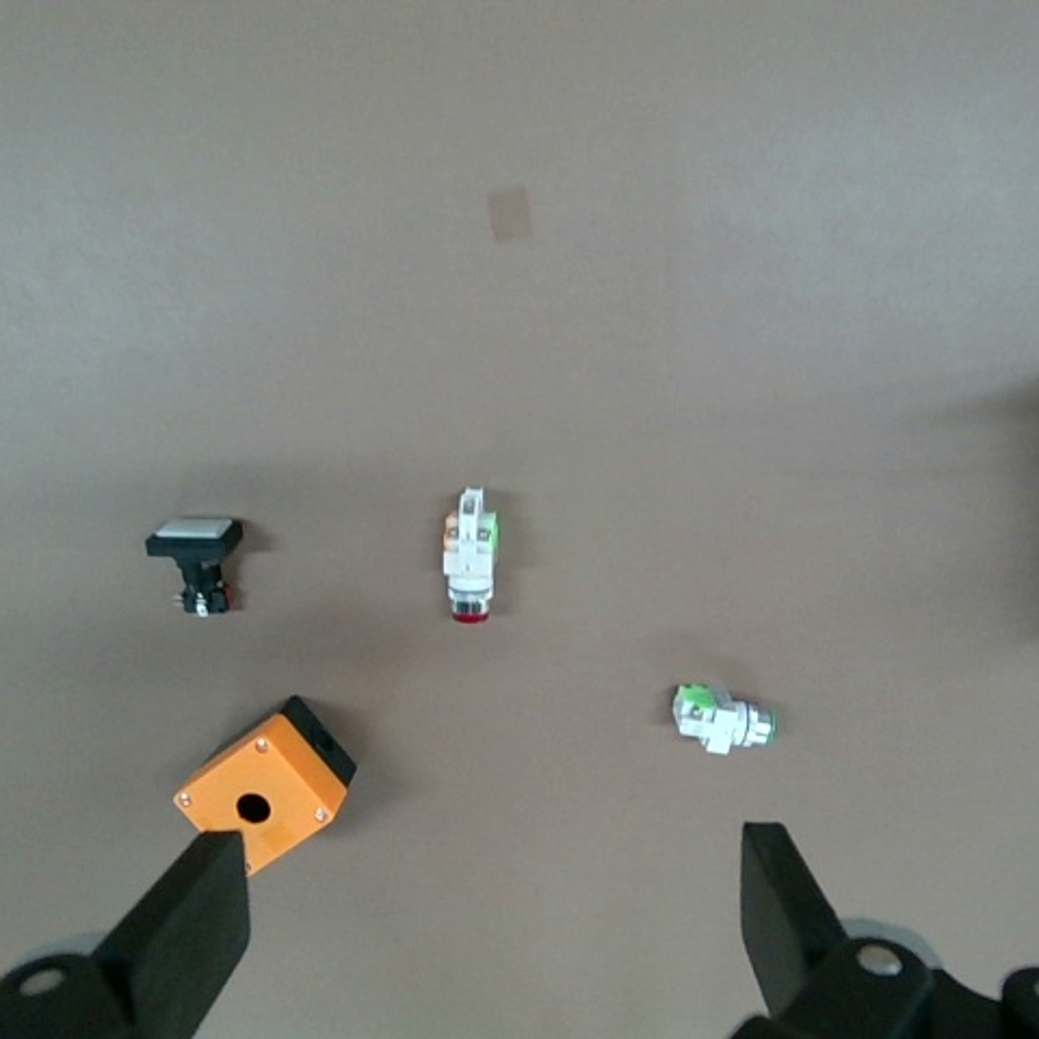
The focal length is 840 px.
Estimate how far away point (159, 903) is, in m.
0.123
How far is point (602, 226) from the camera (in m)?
0.501
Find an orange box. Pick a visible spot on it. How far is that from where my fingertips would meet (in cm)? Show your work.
Where the fingertips would meet: at (499, 846), depth ≈ 16.4 cm
Orange box: at (273, 788), depth ≈ 52.0 cm
Ahead = object depth - fingertip depth = 52.0 - 16.4 = 35.6 cm
Right of the fingertips ≈ -16.3 cm
Down from the fingertips ≈ 10.0 cm
Total distance = √(ahead² + right² + down²) = √(35.6² + (-16.3)² + 10.0²) = 40.4 cm
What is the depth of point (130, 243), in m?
0.508
